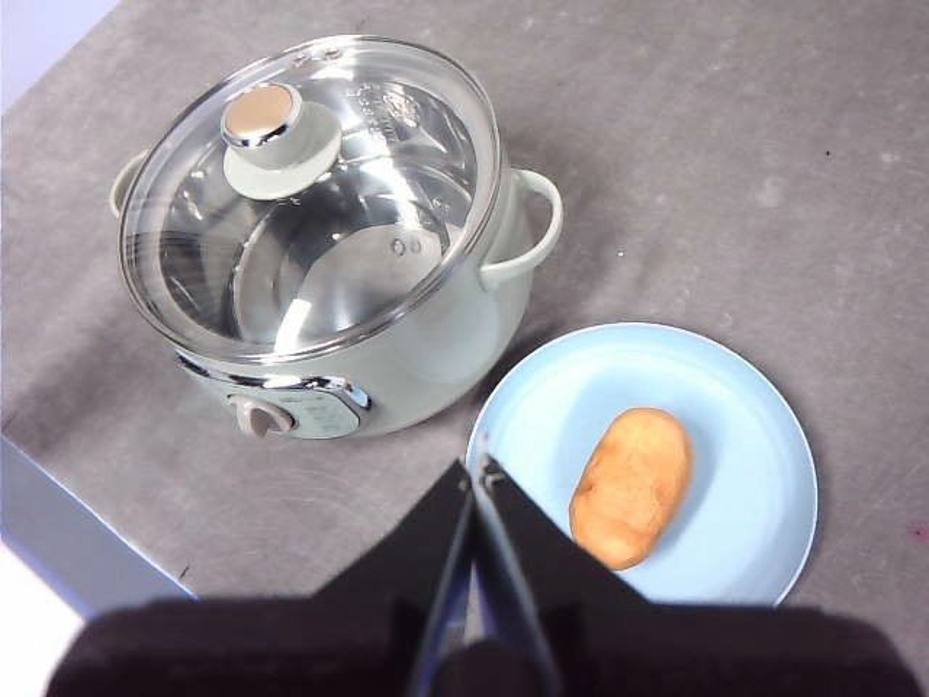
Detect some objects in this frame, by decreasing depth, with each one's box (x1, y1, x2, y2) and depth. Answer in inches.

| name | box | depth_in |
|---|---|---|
| white electric cooking pot | [110, 36, 562, 439] | 20.0 |
| light blue plate | [467, 324, 817, 604] | 14.8 |
| orange potato | [569, 408, 692, 571] | 13.7 |

